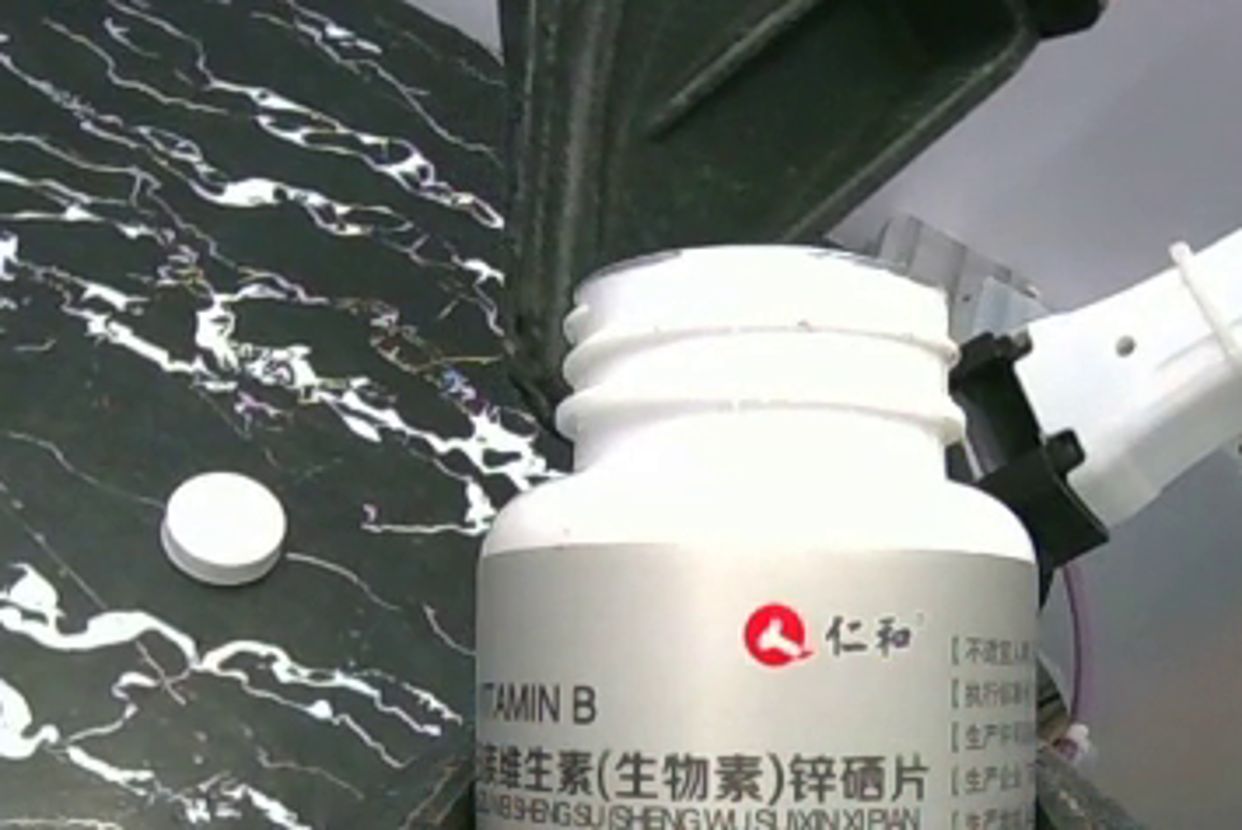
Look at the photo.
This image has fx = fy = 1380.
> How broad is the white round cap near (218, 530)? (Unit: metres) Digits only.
0.039
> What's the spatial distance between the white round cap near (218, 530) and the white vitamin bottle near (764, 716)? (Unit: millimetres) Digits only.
418
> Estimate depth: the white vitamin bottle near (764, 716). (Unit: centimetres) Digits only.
10.1
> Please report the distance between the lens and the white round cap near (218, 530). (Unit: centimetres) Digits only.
47.2
